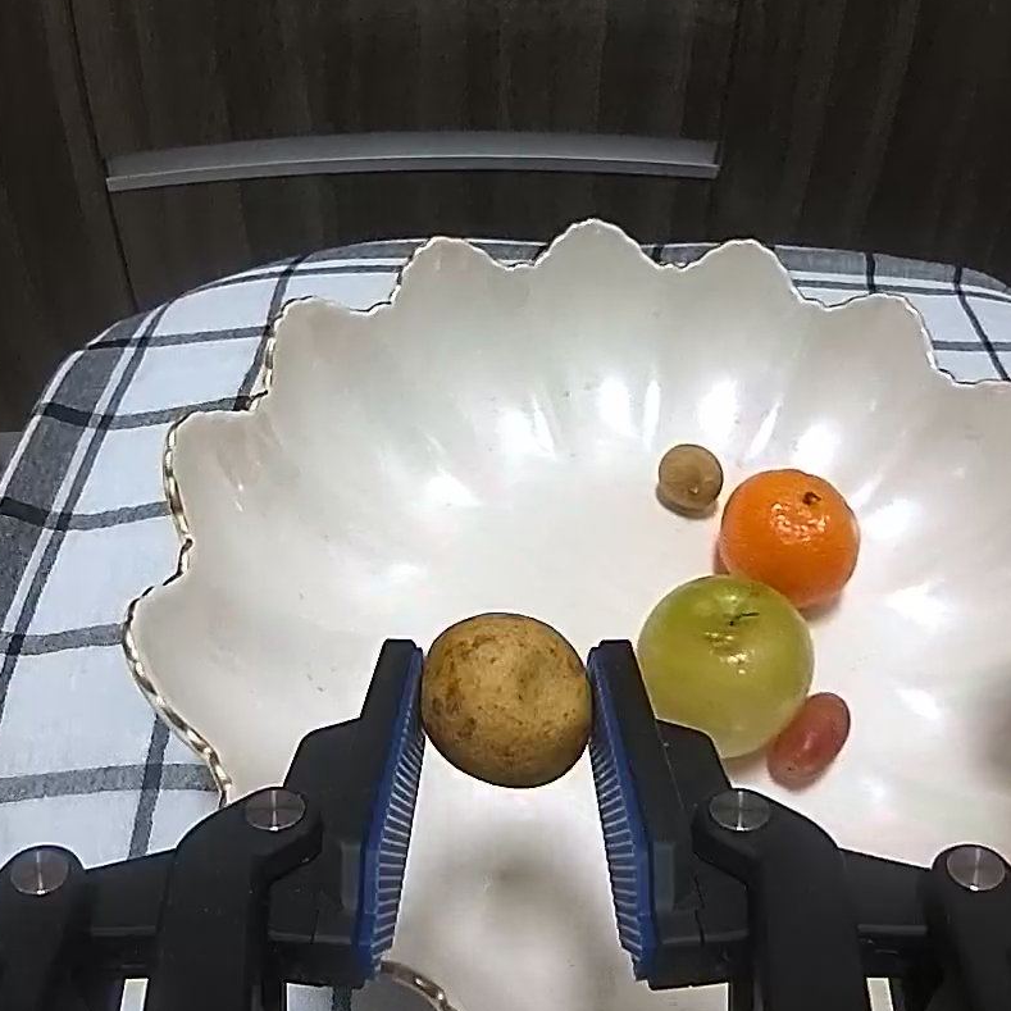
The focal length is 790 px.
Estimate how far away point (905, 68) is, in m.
0.60
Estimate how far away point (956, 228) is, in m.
0.73
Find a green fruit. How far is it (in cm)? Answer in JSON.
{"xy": [723, 652], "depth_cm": 18.1}
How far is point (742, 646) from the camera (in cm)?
18.1
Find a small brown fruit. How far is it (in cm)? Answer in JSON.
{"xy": [688, 473], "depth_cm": 26.0}
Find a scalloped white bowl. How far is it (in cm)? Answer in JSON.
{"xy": [452, 450], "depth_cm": 27.3}
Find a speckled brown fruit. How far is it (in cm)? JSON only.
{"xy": [502, 681], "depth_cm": 10.5}
